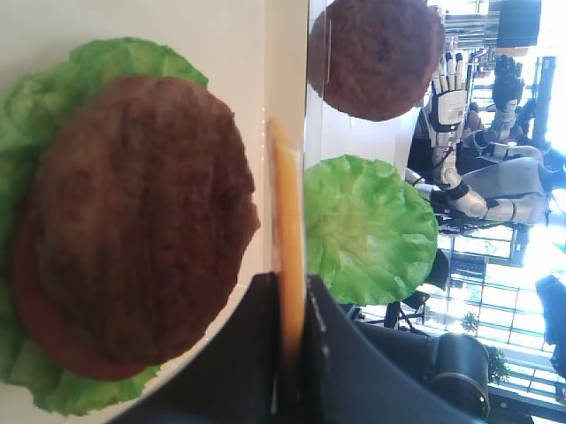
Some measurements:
distance camera the point at [156, 314]
Give it in meters. Answer in JSON.
Answer: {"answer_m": 0.125}
I'm trying to tell which is farther from the camera, the point at [438, 34] or the point at [311, 218]. Answer in JSON.
Answer: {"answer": "point at [311, 218]"}
checking depth order, the point at [468, 26] or the point at [232, 330] nearer the camera? Answer in JSON.
Answer: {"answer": "point at [232, 330]"}
In this image, is the point at [442, 325] over 3 meters away from the camera? Answer in JSON.
Answer: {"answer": true}
